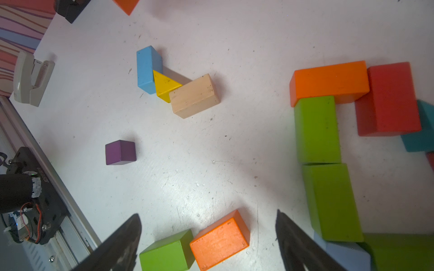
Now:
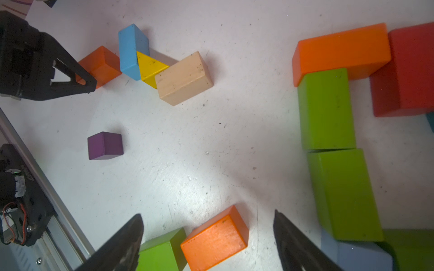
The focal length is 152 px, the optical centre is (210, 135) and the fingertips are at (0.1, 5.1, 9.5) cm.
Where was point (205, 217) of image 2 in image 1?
[211, 220]
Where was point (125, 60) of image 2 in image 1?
[142, 77]
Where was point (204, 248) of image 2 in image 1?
[211, 247]
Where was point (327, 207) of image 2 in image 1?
[317, 212]
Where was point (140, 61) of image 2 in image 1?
[155, 78]
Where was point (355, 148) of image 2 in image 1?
[340, 163]
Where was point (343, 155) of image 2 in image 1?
[331, 168]
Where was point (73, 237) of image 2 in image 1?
[86, 236]
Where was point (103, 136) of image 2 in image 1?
[119, 143]
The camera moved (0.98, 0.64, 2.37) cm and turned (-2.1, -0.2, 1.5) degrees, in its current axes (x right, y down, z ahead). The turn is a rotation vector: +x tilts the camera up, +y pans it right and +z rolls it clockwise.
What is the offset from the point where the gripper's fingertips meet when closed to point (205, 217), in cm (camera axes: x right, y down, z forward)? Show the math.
Match in image 1: (211, 220)
Lens distortion: small
Corrected for the turn = (211, 220) rotated by (2.1, 0.2, -1.5) degrees = (214, 213)
Parallax in x = 214 − 205 = 9 px, too small to triangulate
Depth by eye ≈ 17.7 cm
Right of the camera ≈ -0.5 cm
Down from the camera ≈ 9.0 cm
Offset = (right, down, depth) − fingertips = (-0.5, 9.0, 17.7) − (0.1, 5.1, 9.5) = (-0.6, 3.9, 8.2) cm
Between the fingers? no
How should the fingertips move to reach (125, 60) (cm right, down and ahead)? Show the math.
Match in image 1: (142, 77)
Lens distortion: small
Corrected for the turn = (142, 77) rotated by (2.1, 0.2, -1.5) degrees = (140, 72)
Parallax in x = 140 − 125 = 15 px
Pixels from centre = 140 − 210 = -70 px
Depth = (focal length × move right − pixels from centre × move ahead) / parallax = (152 × 0.98 − (-70) × 2.37) / 15 = (148.96 − (-165.9)) / 15 = 314.86 / 15 = 21.0 cm
Right of the camera ≈ -11.6 cm
Down from the camera ≈ -9.6 cm
Offset = (right, down, depth) − fingertips = (-11.6, -9.6, 21.0) − (0.1, 5.1, 9.5) = (-11.7, -14.7, 11.5) cm
Between the fingers? no
